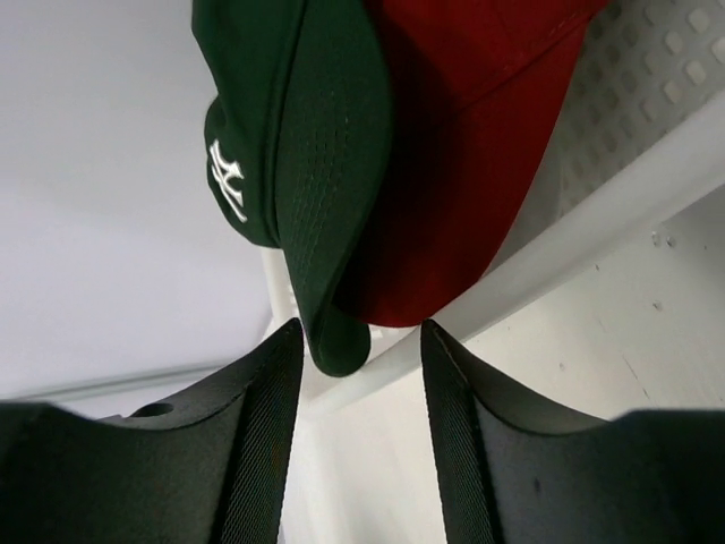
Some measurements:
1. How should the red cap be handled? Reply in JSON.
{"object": "red cap", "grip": "gently pinch the brim", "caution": "avoid crushing it or dragging the other cap along"}
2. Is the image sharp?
It is somewhat soft and grainy, though the main shapes are clear.
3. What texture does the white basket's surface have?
A grid of small holes
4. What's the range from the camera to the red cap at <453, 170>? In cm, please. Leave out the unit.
16.5
